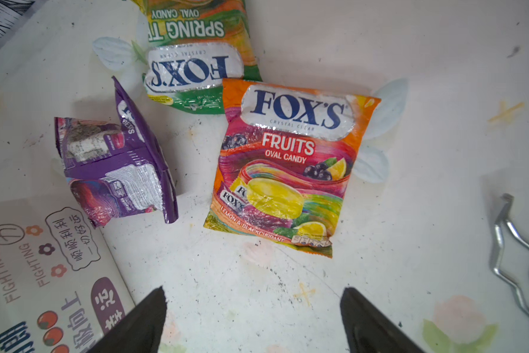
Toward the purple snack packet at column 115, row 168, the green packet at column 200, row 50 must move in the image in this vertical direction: down.
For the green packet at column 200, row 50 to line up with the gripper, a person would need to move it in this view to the right.
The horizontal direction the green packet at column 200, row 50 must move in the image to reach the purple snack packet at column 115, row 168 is left.
